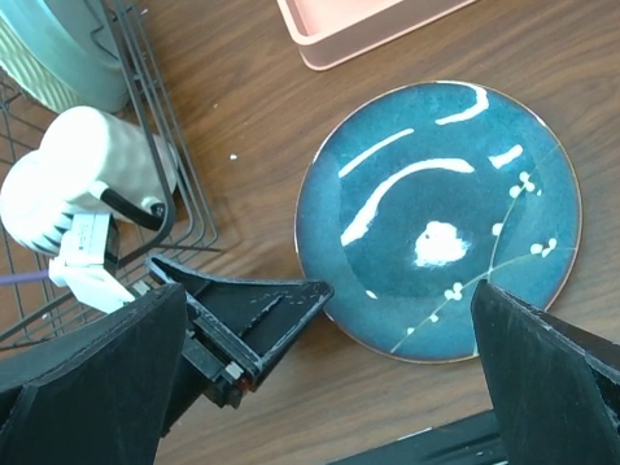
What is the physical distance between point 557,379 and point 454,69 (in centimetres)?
37.5

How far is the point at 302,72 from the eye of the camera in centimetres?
48.1

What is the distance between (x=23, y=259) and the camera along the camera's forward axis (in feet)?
1.95

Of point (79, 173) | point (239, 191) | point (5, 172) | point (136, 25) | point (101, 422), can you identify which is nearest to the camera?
point (101, 422)

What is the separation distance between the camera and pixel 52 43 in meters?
0.43

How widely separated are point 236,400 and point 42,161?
0.27 metres

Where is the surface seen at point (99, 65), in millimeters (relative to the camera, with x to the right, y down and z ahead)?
(-195, -154, 477)

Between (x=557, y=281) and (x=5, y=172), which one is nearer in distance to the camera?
(x=557, y=281)

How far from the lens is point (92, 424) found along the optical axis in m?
0.09

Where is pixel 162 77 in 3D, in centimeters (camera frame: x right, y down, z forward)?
(-15.8, -16.6, 55.2)

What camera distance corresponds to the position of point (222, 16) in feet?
1.75

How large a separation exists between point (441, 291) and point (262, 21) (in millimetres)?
321

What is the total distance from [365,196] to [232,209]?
0.445ft

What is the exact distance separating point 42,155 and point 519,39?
410 mm

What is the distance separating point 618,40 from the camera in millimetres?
370

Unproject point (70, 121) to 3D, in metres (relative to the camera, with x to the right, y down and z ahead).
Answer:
(-0.201, -0.093, 0.436)

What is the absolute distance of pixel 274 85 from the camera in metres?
0.49

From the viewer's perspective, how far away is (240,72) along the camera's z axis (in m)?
0.51

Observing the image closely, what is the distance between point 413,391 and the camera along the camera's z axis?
1.280 ft

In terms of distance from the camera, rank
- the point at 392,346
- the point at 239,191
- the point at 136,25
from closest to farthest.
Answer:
the point at 392,346 < the point at 239,191 < the point at 136,25

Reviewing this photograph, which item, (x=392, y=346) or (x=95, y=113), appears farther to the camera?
(x=95, y=113)

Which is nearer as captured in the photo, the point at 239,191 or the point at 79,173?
the point at 79,173

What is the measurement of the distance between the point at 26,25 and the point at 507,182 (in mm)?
396
